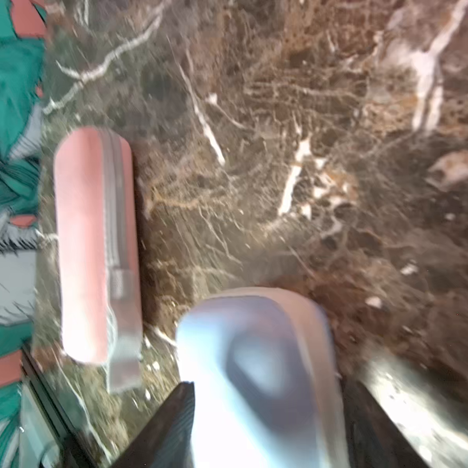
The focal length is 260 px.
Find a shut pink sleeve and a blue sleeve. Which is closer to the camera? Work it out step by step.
Shut pink sleeve: at (83, 242), depth ≈ 19.6 cm
Blue sleeve: at (262, 356), depth ≈ 10.0 cm
Compare the depths: 10.0 < 19.6
Closer: blue sleeve
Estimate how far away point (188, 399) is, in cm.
8.2
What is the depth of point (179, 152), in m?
0.20
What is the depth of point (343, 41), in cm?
12.4
